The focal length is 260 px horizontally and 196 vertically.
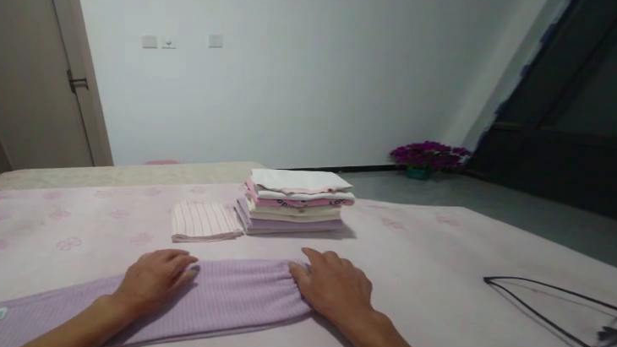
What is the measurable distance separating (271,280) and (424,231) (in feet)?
1.46

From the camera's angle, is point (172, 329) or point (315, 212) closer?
point (172, 329)

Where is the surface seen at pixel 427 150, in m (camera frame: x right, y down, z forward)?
(0.878, -0.234, 2.701)

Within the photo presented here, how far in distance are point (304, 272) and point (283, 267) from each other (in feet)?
0.17

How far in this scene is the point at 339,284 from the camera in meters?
0.40

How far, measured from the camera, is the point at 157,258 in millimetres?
339

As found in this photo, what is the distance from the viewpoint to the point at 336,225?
637mm

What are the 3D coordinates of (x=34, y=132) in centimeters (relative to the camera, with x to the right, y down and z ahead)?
(-193.5, -43.5, 138.9)

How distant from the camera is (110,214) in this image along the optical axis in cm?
53.7

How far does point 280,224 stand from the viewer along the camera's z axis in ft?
1.89

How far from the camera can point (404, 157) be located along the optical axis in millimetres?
2680

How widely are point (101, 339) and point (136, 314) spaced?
50mm

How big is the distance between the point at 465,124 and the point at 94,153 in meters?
2.91

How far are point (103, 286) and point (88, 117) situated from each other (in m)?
1.84

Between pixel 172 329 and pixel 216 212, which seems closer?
pixel 172 329

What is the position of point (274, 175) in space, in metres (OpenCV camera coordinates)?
(-0.073, 0.004, 0.587)

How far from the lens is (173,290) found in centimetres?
32.3

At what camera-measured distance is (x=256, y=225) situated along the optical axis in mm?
553

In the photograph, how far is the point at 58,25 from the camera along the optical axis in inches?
48.24

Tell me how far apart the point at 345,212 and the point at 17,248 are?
2.583ft
